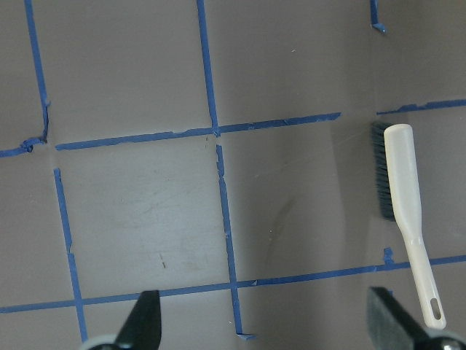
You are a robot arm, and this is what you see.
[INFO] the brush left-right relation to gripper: right
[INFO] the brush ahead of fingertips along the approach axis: 29.5 centimetres
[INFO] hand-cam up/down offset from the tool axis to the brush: up 7.0 centimetres
